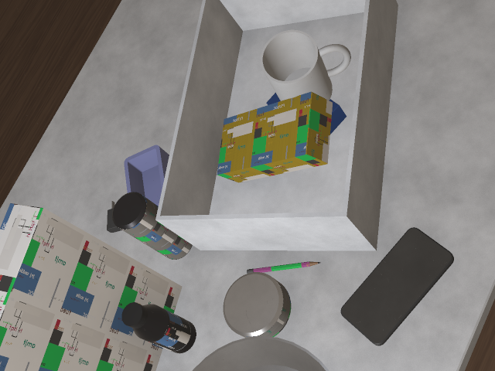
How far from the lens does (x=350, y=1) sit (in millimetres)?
1044

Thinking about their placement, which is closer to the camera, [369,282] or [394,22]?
[369,282]

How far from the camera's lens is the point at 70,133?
1238 mm

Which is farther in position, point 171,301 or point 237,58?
point 237,58

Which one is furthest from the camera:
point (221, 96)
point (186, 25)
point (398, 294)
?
point (186, 25)

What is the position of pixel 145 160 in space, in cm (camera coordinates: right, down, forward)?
(-15.8, -3.9, 109.9)

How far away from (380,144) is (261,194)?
0.184 m

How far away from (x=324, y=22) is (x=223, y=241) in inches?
14.89

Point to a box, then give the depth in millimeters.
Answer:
(276, 138), 933 millimeters

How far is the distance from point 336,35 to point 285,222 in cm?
35.5

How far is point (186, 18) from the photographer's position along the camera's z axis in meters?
1.229

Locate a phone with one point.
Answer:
[397, 285]

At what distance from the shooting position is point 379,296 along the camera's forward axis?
86.7cm

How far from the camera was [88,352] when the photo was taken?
0.849 meters

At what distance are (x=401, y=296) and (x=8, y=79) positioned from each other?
7.872 feet

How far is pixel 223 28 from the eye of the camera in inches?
43.06

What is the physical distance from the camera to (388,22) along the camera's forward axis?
0.993 meters

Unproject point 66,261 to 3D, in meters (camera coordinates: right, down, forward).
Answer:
(-0.205, 0.086, 0.803)

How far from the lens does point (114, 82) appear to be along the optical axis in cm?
124.2
